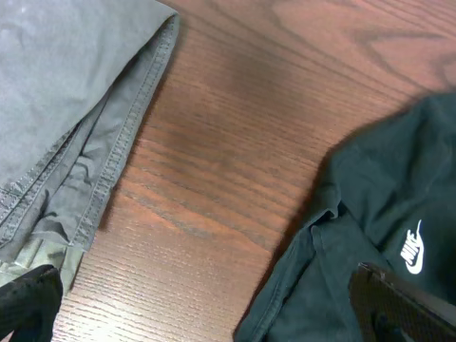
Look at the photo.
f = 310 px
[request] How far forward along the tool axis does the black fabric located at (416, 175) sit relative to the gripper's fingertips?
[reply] 0.195 metres
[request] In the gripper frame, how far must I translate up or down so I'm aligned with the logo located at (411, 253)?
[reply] 0.123 metres down
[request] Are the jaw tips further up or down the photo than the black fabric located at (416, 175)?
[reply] down
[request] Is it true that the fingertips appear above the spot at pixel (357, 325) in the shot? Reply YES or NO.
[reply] YES
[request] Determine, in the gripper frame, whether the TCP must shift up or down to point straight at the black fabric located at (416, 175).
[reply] down
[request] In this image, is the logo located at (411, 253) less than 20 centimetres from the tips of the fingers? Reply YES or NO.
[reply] NO
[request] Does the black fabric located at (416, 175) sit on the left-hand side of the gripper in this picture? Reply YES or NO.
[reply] NO
